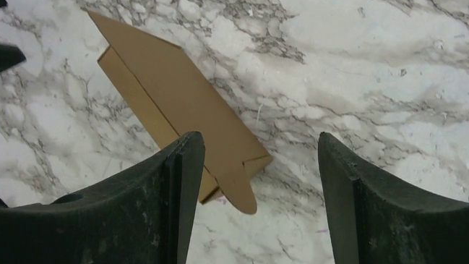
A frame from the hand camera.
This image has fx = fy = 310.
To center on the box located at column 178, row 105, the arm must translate left.
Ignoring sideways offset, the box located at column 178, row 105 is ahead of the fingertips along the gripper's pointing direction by 86 mm.
